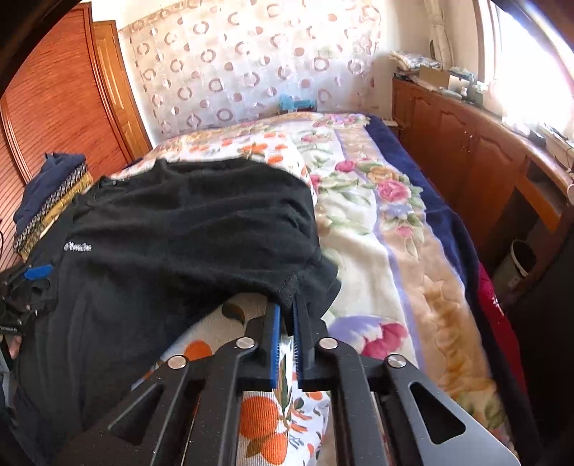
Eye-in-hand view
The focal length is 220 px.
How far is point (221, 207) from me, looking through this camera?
approximately 0.184m

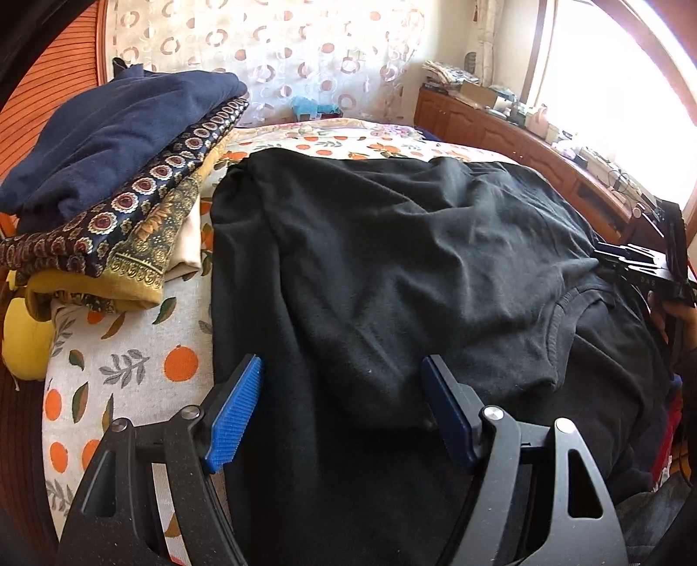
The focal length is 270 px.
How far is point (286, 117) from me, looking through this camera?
approximately 1.573m

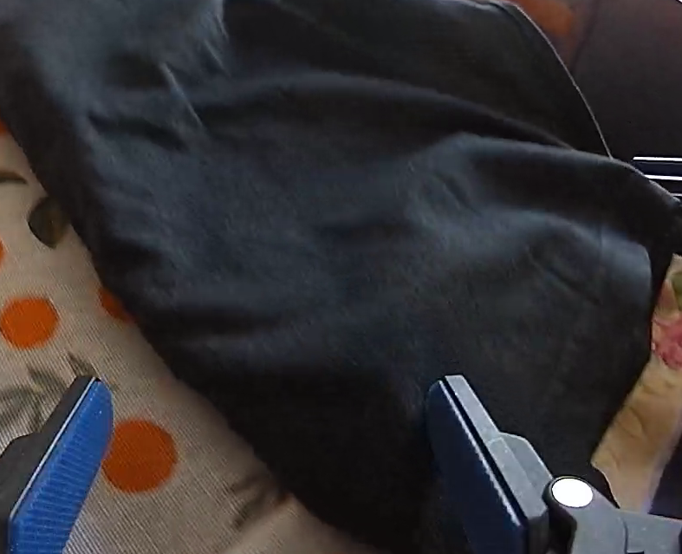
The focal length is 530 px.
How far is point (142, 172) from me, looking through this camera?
approximately 0.155m

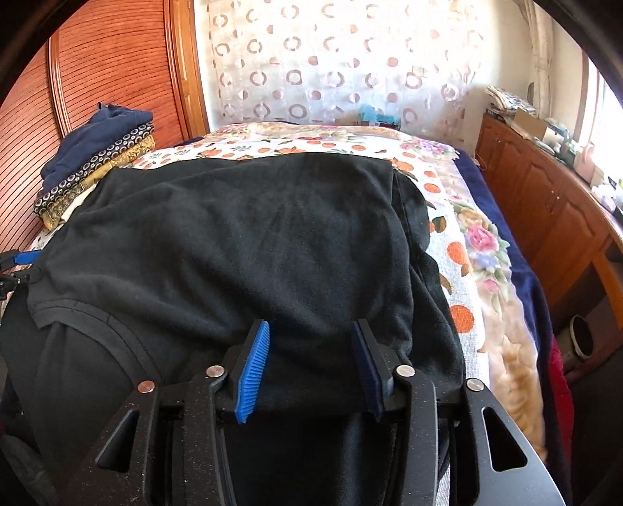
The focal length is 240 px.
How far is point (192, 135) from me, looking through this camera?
approximately 1.122m

